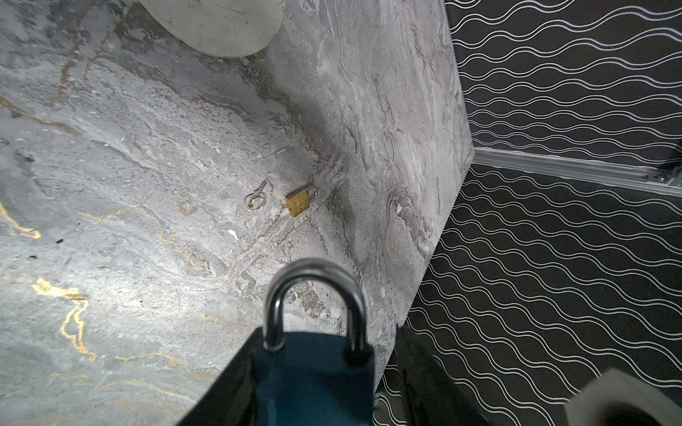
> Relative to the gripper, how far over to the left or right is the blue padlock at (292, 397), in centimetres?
1.2 centimetres to the left
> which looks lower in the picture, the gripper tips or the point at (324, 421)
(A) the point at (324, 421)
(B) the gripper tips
(A)
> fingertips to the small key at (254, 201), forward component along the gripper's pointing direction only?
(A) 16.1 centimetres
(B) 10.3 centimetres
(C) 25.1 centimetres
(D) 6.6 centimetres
(A)
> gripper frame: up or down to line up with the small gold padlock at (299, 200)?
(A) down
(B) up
(A)
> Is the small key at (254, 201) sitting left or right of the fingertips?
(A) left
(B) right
(A)
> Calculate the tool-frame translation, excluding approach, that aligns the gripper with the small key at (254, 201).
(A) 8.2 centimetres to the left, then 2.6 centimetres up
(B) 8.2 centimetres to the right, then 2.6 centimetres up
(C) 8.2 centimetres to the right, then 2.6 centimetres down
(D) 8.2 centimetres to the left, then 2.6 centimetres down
(D)
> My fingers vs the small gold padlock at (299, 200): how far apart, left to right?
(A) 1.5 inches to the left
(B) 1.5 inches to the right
(A)
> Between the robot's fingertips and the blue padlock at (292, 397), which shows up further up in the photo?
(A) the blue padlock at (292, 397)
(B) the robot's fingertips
(B)
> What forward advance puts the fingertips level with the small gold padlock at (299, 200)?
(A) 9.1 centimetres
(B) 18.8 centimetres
(B)
